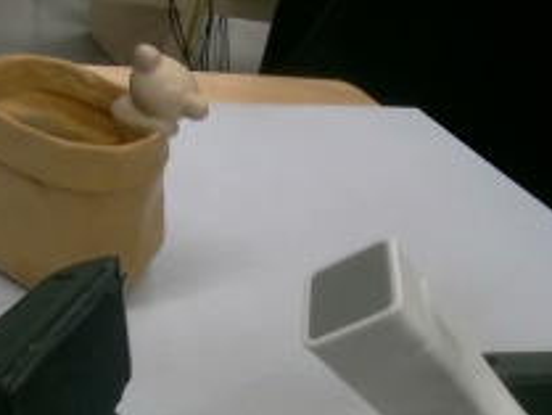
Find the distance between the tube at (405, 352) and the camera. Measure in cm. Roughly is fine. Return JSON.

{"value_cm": 10}

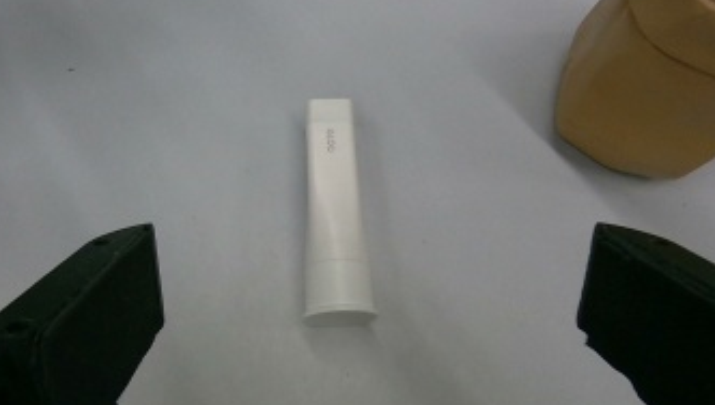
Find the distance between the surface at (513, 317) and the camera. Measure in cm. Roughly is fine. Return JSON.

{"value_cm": 18}

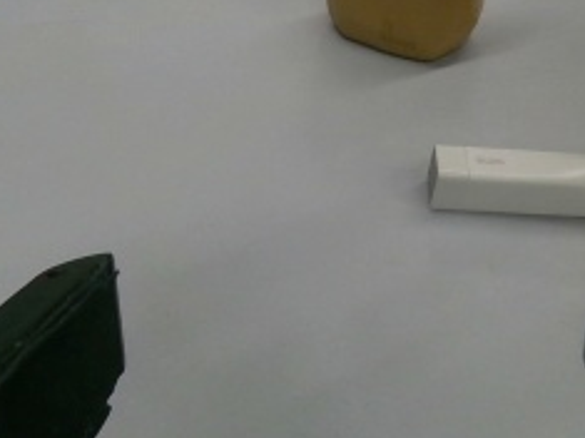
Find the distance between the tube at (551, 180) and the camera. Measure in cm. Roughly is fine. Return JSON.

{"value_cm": 20}

